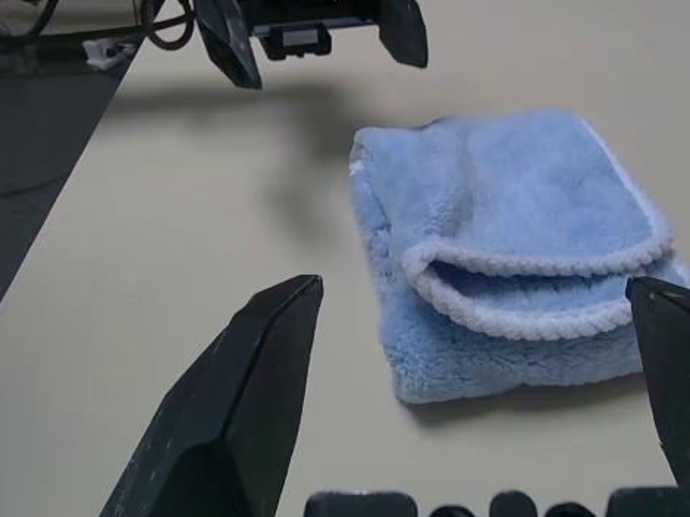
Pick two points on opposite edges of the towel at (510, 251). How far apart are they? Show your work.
True span: about 11.7 cm
Endpoints: (370, 269), (671, 231)
Span in pixels = sqrt((671 - 370)^2 + (269 - 231)^2) = 303 px
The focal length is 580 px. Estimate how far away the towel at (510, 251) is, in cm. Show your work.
Depth = focal length * true span / span in pixels = 580 * 11.7 / 303 = 22.4 cm
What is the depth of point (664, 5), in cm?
64.6
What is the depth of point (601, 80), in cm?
45.4
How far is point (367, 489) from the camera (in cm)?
17.8
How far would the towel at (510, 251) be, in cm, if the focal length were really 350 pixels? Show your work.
Depth = focal length * true span / span in pixels = 350 * 11.7 / 303 = 13.5 cm
